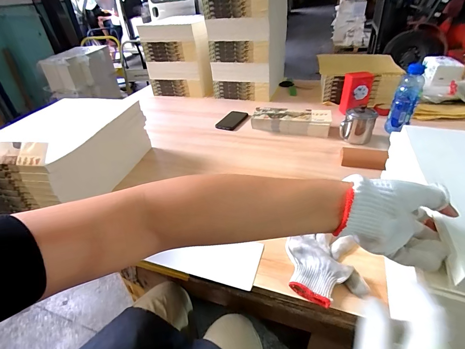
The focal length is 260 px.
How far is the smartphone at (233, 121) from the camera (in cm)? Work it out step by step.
Edge pixels: (215, 127), (248, 113)
Physical span across the view ≈ 13.7 cm
Span in pixels = √((248 - 215)² + (127 - 113)²) = 36 px
Distance = focal length × physical span / span in pixels = 260 × 13.7 / 36 = 98.9 cm
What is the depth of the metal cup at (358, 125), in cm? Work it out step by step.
Edge pixels: (339, 125), (374, 125)
Physical span across the view ≈ 10.9 cm
Span in pixels = 374 - 339 = 35 px
Distance = focal length × physical span / span in pixels = 260 × 10.9 / 35 = 81.0 cm
